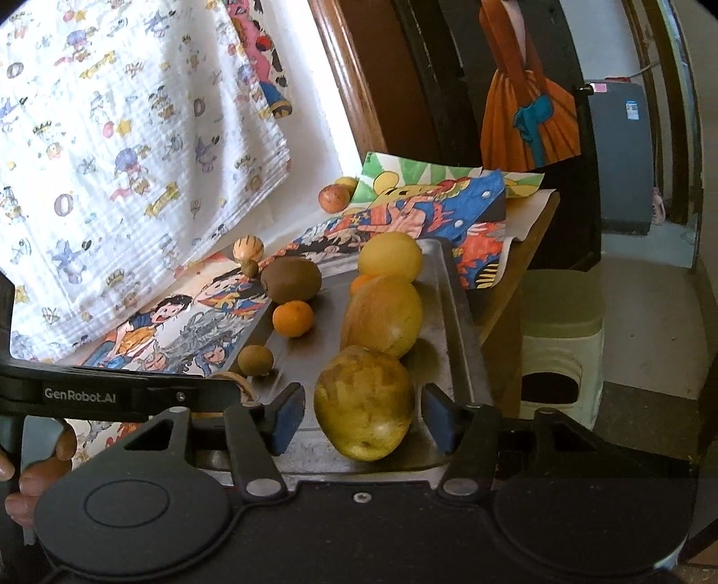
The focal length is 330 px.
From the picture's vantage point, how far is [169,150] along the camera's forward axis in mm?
432

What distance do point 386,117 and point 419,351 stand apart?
1.982 feet

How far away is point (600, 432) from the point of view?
67.8cm

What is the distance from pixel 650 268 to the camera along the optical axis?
44.20 inches

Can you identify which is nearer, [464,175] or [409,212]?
[409,212]

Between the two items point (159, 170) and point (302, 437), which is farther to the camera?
point (159, 170)

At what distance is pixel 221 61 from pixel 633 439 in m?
1.27

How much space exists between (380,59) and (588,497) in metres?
0.80

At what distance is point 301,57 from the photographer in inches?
23.53

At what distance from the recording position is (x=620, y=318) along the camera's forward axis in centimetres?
98.0

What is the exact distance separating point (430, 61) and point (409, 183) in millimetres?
391

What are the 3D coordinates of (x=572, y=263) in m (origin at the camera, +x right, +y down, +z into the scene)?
(0.888, -0.194, 1.215)

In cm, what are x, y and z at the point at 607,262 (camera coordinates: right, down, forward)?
(115.8, -22.5, 127.1)

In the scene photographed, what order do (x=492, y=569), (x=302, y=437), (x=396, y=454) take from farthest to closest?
1. (x=302, y=437)
2. (x=396, y=454)
3. (x=492, y=569)

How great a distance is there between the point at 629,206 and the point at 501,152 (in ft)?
3.73

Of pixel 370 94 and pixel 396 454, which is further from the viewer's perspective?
pixel 370 94

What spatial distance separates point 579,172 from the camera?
1.05 m

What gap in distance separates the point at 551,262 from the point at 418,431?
1217 millimetres

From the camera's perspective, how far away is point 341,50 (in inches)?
21.43

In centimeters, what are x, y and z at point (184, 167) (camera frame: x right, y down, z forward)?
(-29.4, -23.4, 46.0)

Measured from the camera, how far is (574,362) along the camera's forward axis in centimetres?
59.0

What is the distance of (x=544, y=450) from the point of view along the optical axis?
6.5 centimetres

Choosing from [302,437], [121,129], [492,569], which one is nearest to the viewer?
[492,569]
